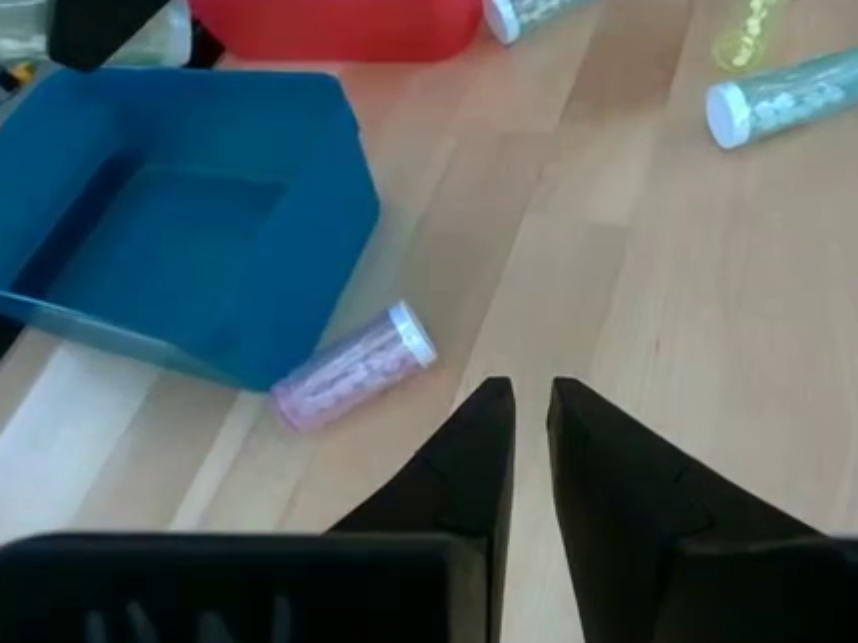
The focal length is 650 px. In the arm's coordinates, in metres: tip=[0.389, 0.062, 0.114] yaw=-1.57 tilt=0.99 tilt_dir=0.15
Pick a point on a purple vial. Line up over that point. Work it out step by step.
Purple vial: at (355, 363)
Going straight down, the gripper lands at: (586, 580)
Error right in the image ≈ -0.077 m
Error up in the image ≈ 0.076 m
Image right, in the arm's axes = (cos(yaw), sin(yaw)) = (cos(-1.57), sin(-1.57)) = (0.001, -1.000)
Image up, in the arm's axes = (-sin(yaw), cos(yaw)) = (1.000, 0.001)
Move = error right × image right + error up × image up = -0.077 × (0.001, -1.000) + 0.076 × (1.000, 0.001) = (0.076, 0.077) m
New position = tip + move = (0.389, 0.062) + (0.076, 0.077) = (0.465, 0.139) m
Distance to move = √(0.076² + 0.077²) = 0.108 m
Already lined up (within 0.02 m)? 0.108 ≥ 0.02, so no
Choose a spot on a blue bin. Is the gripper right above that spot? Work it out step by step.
Blue bin: at (148, 239)
Going straight down, the gripper lands at: (586, 580)
Error right in the image ≈ -0.210 m
Error up in the image ≈ 0.177 m
Image right, in the arm's axes = (cos(yaw), sin(yaw)) = (cos(-1.57), sin(-1.57)) = (0.001, -1.000)
Image up, in the arm's axes = (-sin(yaw), cos(yaw)) = (1.000, 0.001)
Move = error right × image right + error up × image up = -0.210 × (0.001, -1.000) + 0.177 × (1.000, 0.001) = (0.177, 0.210) m
New position = tip + move = (0.389, 0.062) + (0.177, 0.210) = (0.566, 0.272) m
Distance to move = √(0.177² + 0.210²) = 0.275 m
Lined up (within 0.02 m)? 0.275 ≥ 0.02, so no
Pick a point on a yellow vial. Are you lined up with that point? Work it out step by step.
Yellow vial: at (757, 2)
Going straight down, the gripper lands at: (586, 580)
Error right in the image ≈ 0.113 m
Error up in the image ≈ 0.263 m
Image right, in the arm's axes = (cos(yaw), sin(yaw)) = (cos(-1.57), sin(-1.57)) = (0.001, -1.000)
Image up, in the arm's axes = (-sin(yaw), cos(yaw)) = (1.000, 0.001)
Move = error right × image right + error up × image up = 0.113 × (0.001, -1.000) + 0.263 × (1.000, 0.001) = (0.263, -0.113) m
New position = tip + move = (0.389, 0.062) + (0.263, -0.113) = (0.652, -0.051) m
Distance to move = √(0.263² + (-0.113)²) = 0.286 m
Lined up (within 0.02 m)? 0.286 ≥ 0.02, so no
